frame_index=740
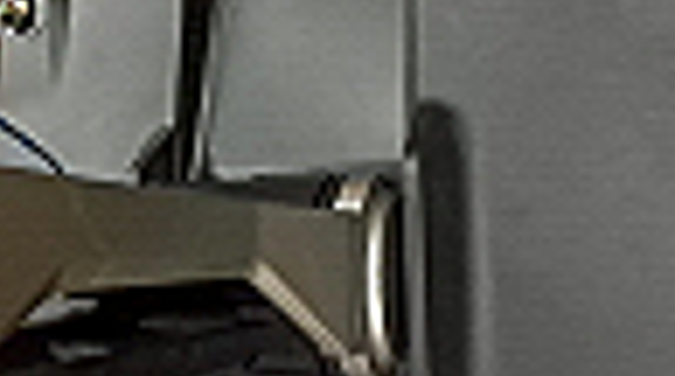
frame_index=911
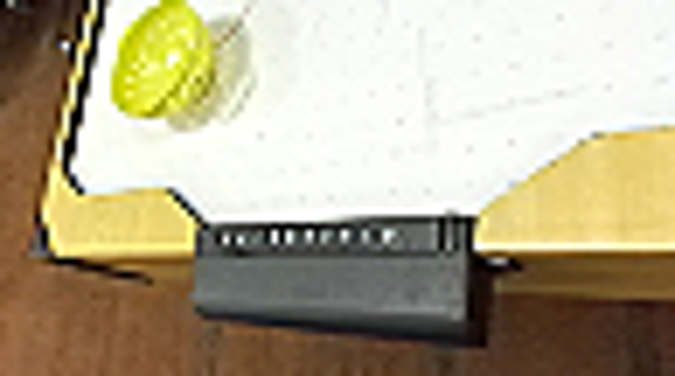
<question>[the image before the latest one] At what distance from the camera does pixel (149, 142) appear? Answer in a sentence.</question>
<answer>From where the picture was taken, pixel (149, 142) is about 48.5cm away.</answer>
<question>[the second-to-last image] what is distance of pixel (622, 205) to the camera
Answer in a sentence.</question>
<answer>Pixel (622, 205) lies at roughly 38.1cm from the camera.</answer>
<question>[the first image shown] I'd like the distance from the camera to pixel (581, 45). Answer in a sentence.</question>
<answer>The distance from the camera to pixel (581, 45) is 40.2cm.</answer>
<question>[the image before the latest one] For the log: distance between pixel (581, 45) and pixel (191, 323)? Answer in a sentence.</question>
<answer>Pixel (191, 323) lies at a distance from pixel (581, 45) of about 28.6cm.</answer>
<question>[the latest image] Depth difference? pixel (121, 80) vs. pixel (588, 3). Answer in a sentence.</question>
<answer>Seen from the camera, pixel (121, 80) lies further off than pixel (588, 3) by about 21.2cm.</answer>
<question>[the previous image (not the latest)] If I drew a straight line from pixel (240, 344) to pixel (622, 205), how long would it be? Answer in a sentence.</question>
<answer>A string stretched from pixel (240, 344) to pixel (622, 205) would measure 24.1cm.</answer>
